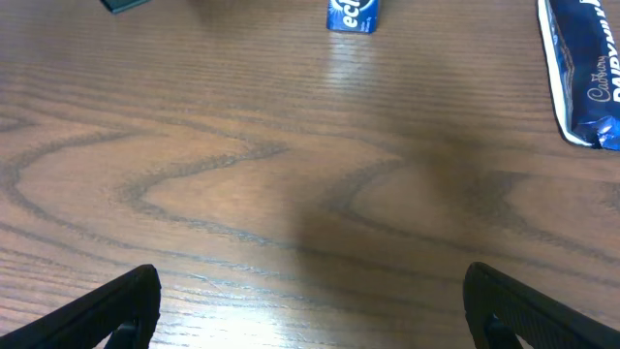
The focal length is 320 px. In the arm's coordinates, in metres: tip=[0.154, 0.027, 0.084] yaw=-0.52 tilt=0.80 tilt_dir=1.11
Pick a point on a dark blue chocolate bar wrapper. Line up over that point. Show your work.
Dark blue chocolate bar wrapper: at (575, 30)
Where the gripper would land: (317, 291)
Gap right in the image ~ 0.178 m
Gap up in the image ~ 0.168 m
Image right, in the arm's axes = (cos(yaw), sin(yaw)) = (cos(-0.52), sin(-0.52)) = (0.868, -0.497)
Image up, in the arm's axes = (-sin(yaw), cos(yaw)) = (0.497, 0.868)
Move = gap right * image right + gap up * image up = 0.178 * (0.868, -0.497) + 0.168 * (0.497, 0.868) = (0.238, 0.057) m
Target = tip + move = (0.154, 0.027) + (0.238, 0.057) = (0.392, 0.084) m
Length of the move = sqrt(0.238**2 + 0.057**2) = 0.245 m
Lined up before moving (within 0.02 m)? 0.245 >= 0.02, so no
